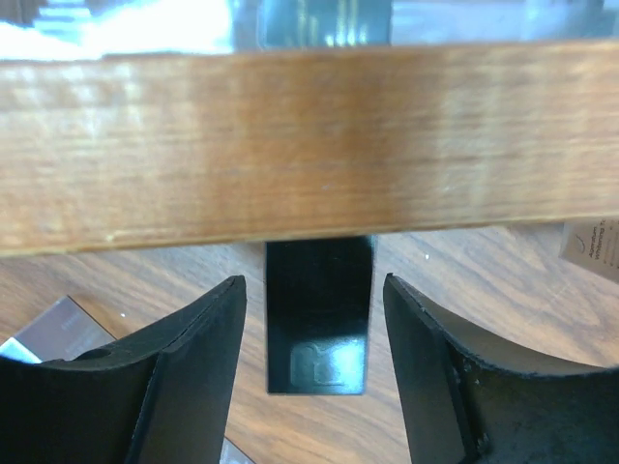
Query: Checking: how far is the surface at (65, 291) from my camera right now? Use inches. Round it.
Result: 8 in.
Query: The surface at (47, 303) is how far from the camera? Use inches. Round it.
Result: 8 in.
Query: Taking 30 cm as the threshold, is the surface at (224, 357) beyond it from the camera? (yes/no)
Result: No.
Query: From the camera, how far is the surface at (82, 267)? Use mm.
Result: 204 mm.
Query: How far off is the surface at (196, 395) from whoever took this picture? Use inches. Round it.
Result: 4 in.
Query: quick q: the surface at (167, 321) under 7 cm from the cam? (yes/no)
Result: No.
